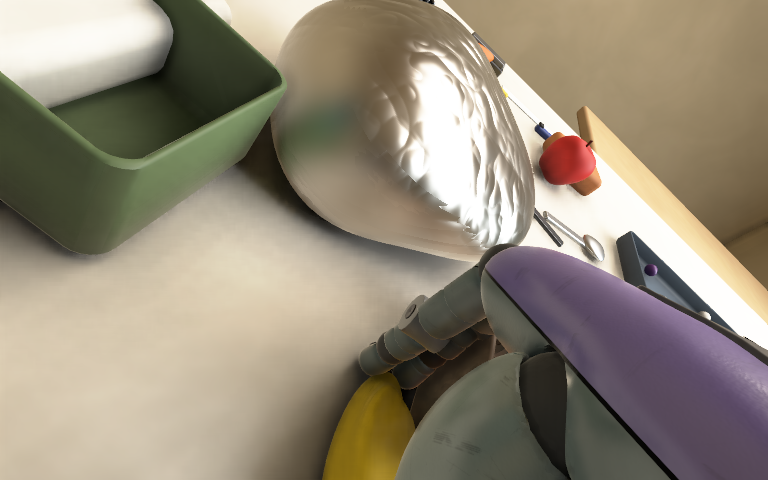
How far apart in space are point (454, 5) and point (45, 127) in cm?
263.0

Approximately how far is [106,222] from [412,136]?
125mm

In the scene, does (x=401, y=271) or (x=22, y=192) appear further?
(x=401, y=271)

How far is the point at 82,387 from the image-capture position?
12.8cm

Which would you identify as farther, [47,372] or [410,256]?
[410,256]

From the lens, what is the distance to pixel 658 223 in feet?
2.456

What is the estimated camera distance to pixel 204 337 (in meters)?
0.158

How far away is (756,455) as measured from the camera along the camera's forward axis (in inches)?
1.91

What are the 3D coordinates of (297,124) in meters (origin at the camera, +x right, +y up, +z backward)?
(-0.040, 0.054, -0.205)

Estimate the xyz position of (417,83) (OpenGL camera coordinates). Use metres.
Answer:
(0.016, 0.073, -0.206)

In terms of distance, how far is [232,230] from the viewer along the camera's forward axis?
0.632 feet

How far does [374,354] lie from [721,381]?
134 mm

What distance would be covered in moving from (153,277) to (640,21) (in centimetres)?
266.8

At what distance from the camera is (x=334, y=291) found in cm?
20.9

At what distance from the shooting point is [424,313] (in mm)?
153

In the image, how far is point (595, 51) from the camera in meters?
2.304

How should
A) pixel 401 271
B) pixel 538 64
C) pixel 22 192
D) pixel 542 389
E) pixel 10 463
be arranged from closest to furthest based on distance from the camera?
pixel 542 389 → pixel 10 463 → pixel 22 192 → pixel 401 271 → pixel 538 64

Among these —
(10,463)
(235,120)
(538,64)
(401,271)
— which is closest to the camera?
(10,463)

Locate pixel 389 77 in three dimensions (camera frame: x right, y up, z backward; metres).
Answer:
(0.003, 0.074, -0.201)

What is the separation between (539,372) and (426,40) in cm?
19.2

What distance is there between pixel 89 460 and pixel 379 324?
124 millimetres

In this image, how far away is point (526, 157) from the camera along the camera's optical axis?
11.22 inches
